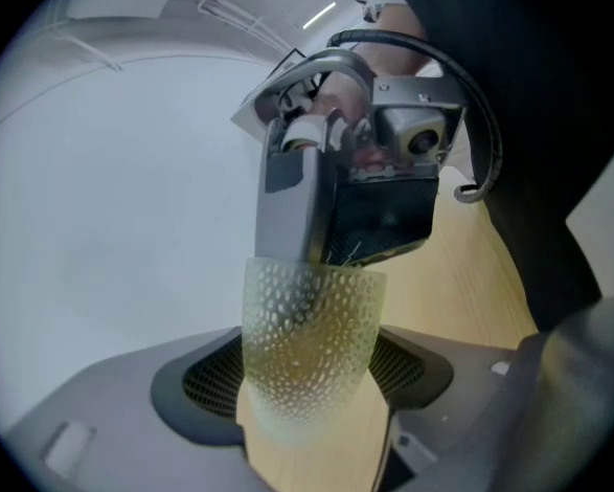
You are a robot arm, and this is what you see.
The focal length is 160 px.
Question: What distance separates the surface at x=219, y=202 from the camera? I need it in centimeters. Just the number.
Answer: 53.2

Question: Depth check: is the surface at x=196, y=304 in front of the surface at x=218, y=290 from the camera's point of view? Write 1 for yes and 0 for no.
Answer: 1

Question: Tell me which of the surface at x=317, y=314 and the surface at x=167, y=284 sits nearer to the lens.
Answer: surface at x=317, y=314

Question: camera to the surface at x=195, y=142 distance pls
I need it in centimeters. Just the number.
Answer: 51.1

